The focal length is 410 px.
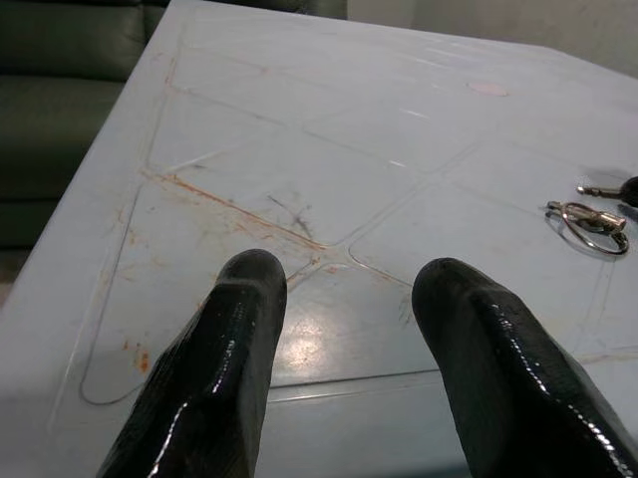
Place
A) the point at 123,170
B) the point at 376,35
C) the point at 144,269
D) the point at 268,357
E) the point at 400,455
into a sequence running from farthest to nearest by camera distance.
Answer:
the point at 376,35 → the point at 123,170 → the point at 144,269 → the point at 400,455 → the point at 268,357

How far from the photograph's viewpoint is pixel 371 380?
0.134 m

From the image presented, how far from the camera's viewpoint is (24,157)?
87.7cm

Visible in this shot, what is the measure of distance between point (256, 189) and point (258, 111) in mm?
124

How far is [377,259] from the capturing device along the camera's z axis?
0.188 meters

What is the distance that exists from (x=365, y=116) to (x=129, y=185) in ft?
0.683

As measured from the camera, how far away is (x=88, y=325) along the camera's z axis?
0.138 meters

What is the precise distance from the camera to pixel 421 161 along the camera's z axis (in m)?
0.284

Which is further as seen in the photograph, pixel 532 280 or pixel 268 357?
pixel 532 280

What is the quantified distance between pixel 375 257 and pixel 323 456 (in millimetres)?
96

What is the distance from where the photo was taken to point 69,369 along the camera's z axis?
12.4cm

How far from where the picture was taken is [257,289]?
0.257ft

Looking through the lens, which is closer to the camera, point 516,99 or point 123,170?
point 123,170

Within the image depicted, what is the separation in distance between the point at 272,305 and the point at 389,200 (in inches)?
6.29

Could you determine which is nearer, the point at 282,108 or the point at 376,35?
the point at 282,108

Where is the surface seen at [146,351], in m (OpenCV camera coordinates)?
(-0.058, 0.038, 0.133)

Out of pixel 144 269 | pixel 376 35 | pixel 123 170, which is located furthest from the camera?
pixel 376 35

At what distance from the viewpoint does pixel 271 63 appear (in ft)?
1.474

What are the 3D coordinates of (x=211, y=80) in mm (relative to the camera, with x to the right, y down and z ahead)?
(-101, -143, 372)

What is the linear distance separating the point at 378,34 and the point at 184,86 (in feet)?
1.531

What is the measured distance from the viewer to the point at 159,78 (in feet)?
1.170

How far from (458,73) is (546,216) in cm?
35.8

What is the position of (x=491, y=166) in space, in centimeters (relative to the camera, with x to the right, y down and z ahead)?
(12.3, -5.0, 29.3)
